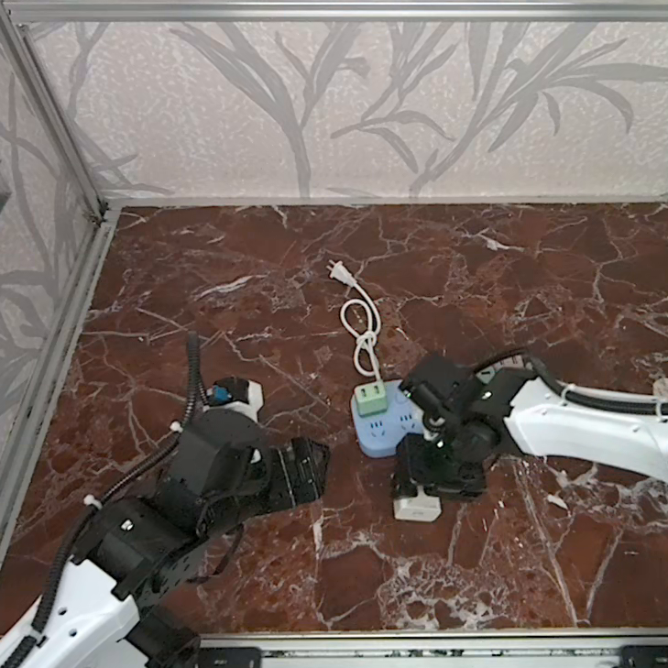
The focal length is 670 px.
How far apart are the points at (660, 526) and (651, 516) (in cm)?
1.5
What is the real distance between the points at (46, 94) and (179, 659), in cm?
83.8
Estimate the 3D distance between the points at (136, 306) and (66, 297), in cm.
16.4
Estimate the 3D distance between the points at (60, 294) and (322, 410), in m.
0.54
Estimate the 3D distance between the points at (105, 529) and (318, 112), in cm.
76.2
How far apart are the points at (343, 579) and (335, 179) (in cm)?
69.0
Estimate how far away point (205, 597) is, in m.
0.81
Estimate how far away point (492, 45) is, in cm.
104.5
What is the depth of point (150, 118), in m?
1.14
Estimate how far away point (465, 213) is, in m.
1.23
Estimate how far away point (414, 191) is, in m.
1.27
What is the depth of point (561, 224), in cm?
122.2
